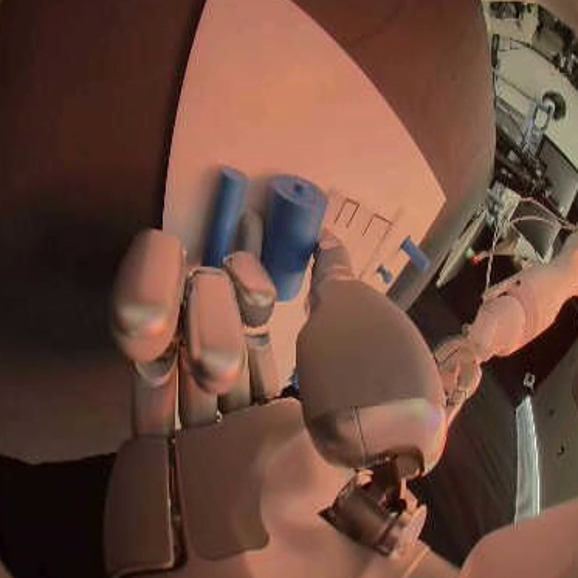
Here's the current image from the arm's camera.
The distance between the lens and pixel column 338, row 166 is 13.5 centimetres.
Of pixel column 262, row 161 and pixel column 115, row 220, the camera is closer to pixel column 115, row 220.
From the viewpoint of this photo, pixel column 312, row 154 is 11.8 centimetres away.
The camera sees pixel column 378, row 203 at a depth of 18.7 centimetres.
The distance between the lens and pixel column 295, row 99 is 9.2 centimetres.
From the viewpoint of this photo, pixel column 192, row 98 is 6.8 centimetres away.
